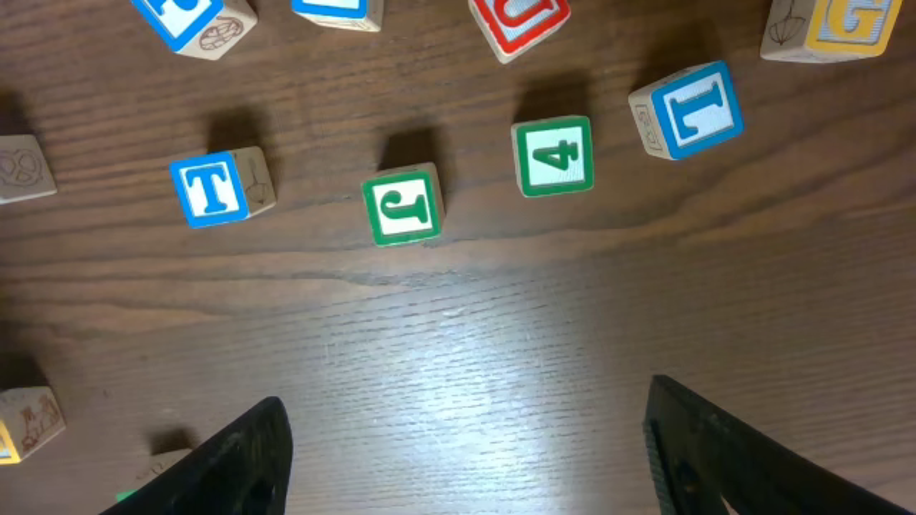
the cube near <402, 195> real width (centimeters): 3.2
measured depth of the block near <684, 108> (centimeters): 18.2
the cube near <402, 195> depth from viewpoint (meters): 0.199
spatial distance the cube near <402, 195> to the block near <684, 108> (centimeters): 11.9
